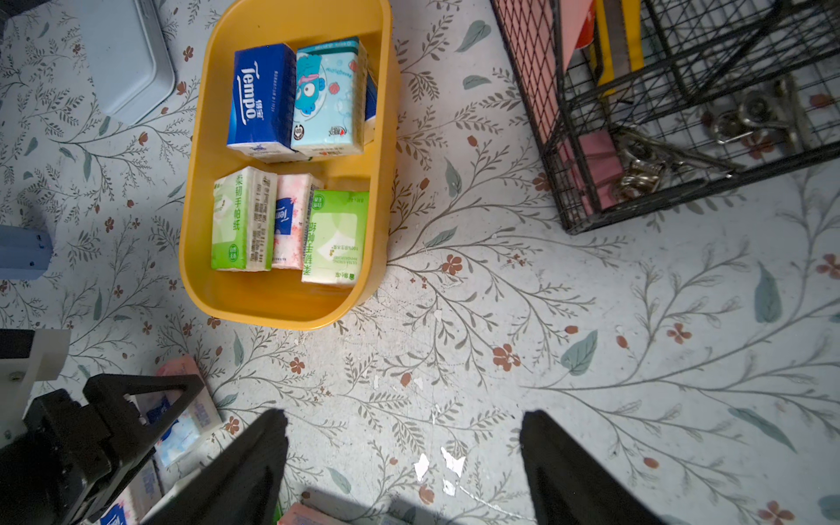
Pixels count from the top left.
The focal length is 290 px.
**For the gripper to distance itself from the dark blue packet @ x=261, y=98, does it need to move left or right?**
right

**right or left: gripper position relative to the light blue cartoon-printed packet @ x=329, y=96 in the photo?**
right

